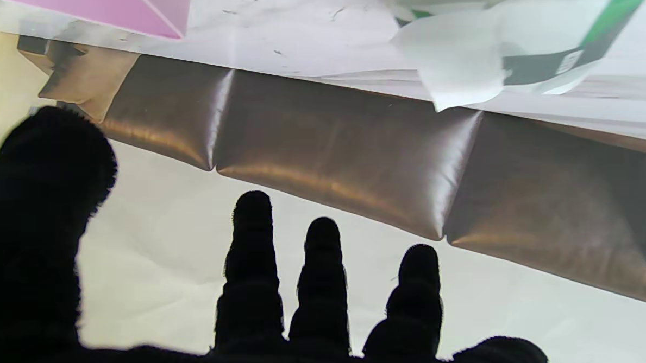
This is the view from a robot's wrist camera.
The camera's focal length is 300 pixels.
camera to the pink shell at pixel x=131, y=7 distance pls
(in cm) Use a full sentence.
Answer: From the lens, the pink shell at pixel x=131, y=7 is about 16.9 centimetres away.
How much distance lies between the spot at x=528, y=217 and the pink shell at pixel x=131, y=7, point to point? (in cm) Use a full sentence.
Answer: From the spot at x=528, y=217 to the pink shell at pixel x=131, y=7 it is 47.9 centimetres.
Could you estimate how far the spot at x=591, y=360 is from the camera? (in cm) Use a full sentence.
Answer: The z-distance from the camera to the spot at x=591, y=360 is 39.0 centimetres.
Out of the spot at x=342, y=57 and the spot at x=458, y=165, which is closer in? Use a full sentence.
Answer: In this photo, of the spot at x=342, y=57 and the spot at x=458, y=165, the one closer to the camera is the spot at x=342, y=57.
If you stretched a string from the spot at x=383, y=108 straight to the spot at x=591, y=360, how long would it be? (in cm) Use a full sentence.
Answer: The spot at x=383, y=108 and the spot at x=591, y=360 are 43.9 centimetres apart.
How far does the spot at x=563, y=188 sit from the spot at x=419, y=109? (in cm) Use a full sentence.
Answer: The actual distance between the spot at x=419, y=109 and the spot at x=563, y=188 is close to 21.4 centimetres.
